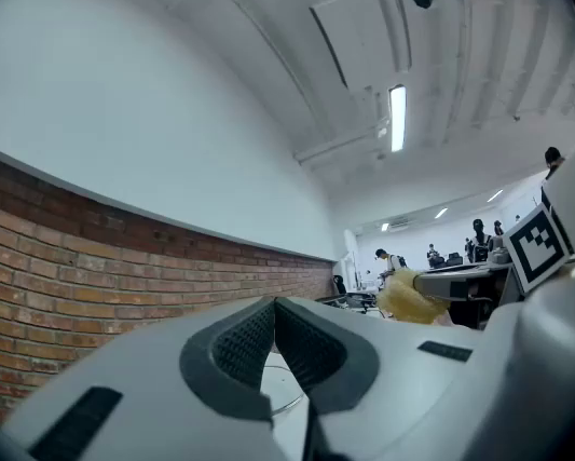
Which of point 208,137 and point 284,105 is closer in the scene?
point 208,137

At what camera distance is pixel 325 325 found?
0.254ft

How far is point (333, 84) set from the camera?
1.56 metres

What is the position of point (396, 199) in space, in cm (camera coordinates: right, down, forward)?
(243.5, -65.6, 327.8)

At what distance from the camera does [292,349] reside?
3.54 inches

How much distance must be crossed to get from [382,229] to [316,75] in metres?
6.18

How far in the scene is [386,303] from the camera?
222mm

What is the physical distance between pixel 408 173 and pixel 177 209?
169.83 inches

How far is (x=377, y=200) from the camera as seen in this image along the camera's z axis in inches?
135.98

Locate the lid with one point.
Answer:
(286, 388)

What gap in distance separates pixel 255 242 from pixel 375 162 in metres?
3.40

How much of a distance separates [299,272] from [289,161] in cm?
139.2

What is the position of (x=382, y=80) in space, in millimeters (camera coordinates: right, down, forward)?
(960, -1411, 1098)

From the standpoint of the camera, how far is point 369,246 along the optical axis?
20.222 feet

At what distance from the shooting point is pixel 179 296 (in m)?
0.67

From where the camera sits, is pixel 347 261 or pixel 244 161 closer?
pixel 244 161

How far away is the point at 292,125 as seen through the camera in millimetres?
2008

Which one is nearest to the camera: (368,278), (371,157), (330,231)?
(371,157)
